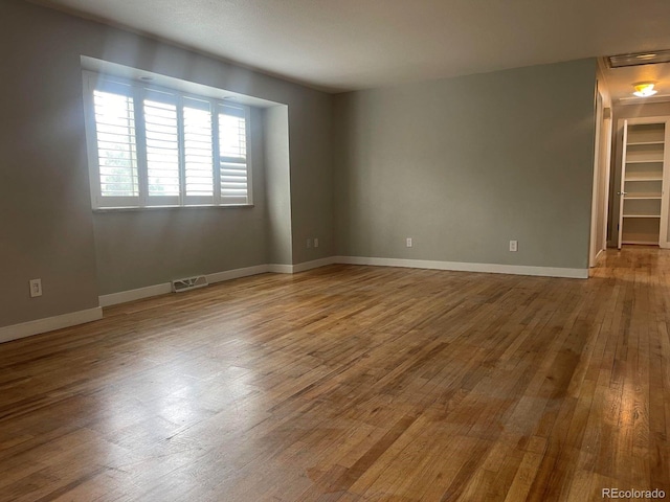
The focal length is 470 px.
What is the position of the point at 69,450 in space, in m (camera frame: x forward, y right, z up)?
(1.84, -1.03, -0.77)

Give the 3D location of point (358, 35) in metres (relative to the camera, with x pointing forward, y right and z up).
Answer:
(4.23, 0.21, 1.93)

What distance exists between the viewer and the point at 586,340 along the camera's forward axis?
312 centimetres

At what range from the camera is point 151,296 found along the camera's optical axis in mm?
4770

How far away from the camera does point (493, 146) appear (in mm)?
5746

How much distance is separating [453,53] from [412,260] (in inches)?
105

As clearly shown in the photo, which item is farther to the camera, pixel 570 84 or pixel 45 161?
pixel 570 84

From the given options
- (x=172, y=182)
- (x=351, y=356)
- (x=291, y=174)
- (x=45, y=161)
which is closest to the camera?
(x=351, y=356)

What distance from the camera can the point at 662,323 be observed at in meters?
3.47

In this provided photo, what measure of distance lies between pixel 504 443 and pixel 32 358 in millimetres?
2743

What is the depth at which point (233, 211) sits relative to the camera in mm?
5766

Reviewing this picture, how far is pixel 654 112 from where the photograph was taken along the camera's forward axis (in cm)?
810

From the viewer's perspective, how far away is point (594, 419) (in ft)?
6.57

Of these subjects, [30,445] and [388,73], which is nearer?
[30,445]

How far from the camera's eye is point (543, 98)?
541 cm

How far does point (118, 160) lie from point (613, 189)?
8207 millimetres

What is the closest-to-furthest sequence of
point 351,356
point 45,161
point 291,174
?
point 351,356
point 45,161
point 291,174

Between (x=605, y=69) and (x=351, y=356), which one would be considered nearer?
(x=351, y=356)

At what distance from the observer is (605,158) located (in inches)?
265

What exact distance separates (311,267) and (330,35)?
3178 mm

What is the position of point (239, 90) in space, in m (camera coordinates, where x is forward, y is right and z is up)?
(5.21, -1.05, 1.76)

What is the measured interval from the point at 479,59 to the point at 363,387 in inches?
161

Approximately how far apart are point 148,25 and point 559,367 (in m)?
3.94
